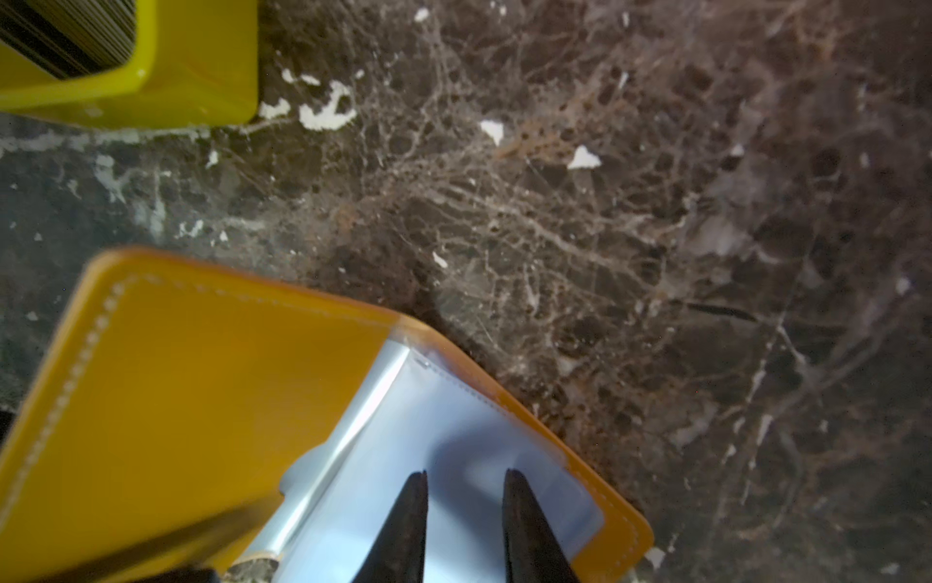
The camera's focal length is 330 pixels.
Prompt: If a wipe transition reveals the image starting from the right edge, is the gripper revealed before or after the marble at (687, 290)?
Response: after

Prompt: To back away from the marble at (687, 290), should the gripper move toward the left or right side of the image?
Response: left

